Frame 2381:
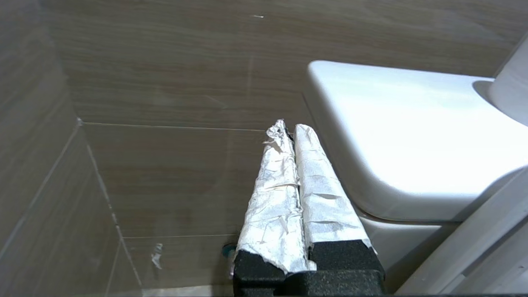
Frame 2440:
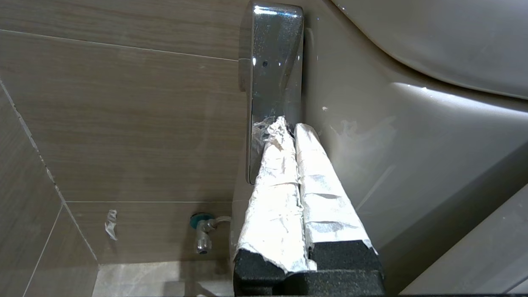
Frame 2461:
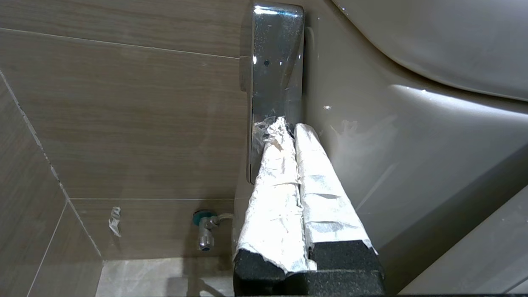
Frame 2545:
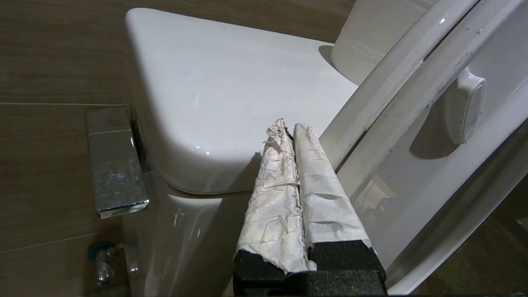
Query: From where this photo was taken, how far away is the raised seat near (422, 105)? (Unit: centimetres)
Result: approx. 11 centimetres
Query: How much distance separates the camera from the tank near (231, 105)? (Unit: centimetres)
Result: approx. 15 centimetres
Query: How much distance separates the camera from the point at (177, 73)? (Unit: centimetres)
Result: approx. 16 centimetres
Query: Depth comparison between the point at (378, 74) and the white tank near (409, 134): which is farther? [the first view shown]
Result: the point at (378, 74)
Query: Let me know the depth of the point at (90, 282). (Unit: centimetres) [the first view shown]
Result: approx. 45 centimetres
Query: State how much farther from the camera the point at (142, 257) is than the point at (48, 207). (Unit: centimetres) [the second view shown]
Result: approx. 21 centimetres
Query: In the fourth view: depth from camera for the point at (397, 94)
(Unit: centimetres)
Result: approx. 11 centimetres
